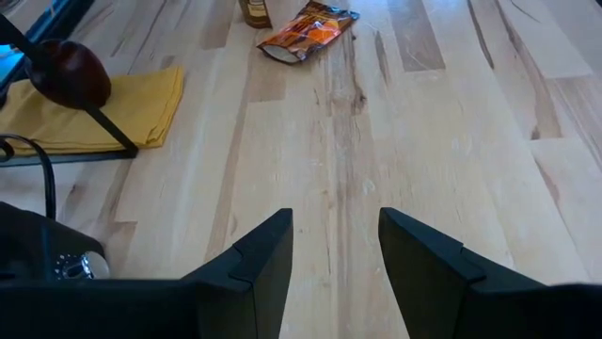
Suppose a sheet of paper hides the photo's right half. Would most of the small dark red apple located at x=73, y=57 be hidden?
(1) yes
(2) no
(2) no
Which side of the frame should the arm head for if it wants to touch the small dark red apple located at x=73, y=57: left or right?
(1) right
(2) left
(2) left
